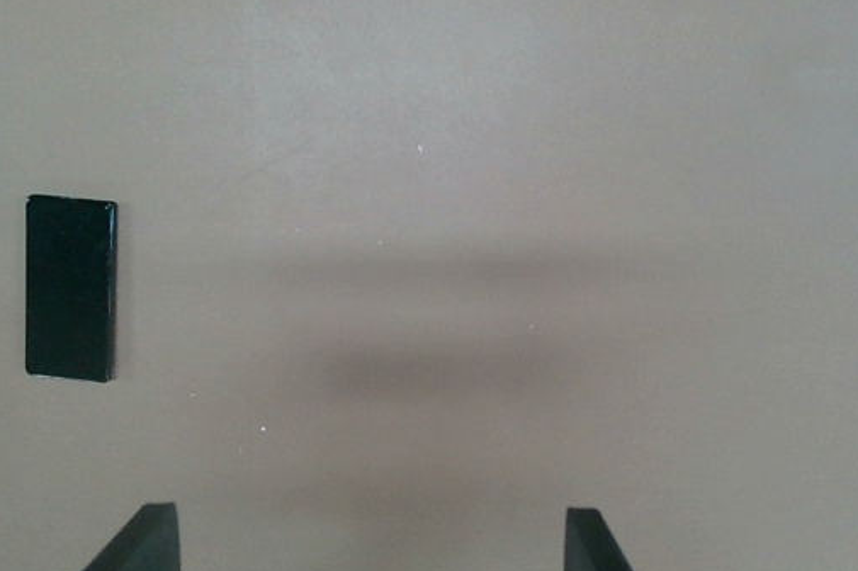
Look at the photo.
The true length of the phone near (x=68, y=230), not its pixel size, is 156 mm.
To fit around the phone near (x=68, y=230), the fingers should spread 74 mm.
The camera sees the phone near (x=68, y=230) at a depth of 549 mm.
